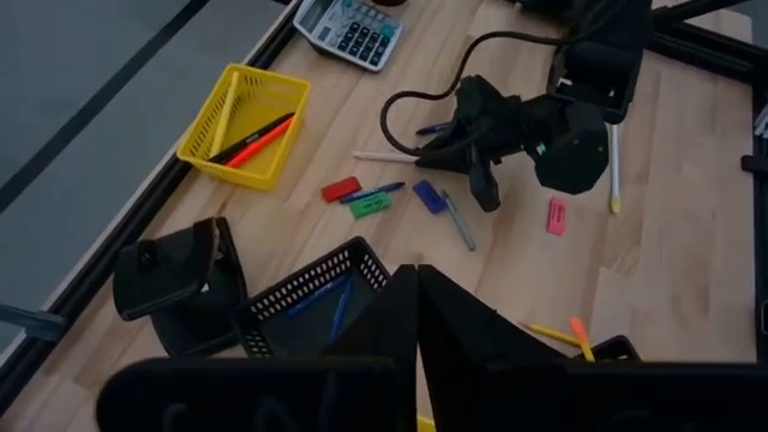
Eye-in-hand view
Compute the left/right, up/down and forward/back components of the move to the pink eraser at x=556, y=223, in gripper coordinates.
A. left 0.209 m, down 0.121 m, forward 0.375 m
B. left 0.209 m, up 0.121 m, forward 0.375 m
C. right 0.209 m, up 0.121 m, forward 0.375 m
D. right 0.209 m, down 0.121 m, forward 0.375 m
D
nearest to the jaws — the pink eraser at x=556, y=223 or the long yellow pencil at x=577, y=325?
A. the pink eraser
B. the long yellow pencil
B
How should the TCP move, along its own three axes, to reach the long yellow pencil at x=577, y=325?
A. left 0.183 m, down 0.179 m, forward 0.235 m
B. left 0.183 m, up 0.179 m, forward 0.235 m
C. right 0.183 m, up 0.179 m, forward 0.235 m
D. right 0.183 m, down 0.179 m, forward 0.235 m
D
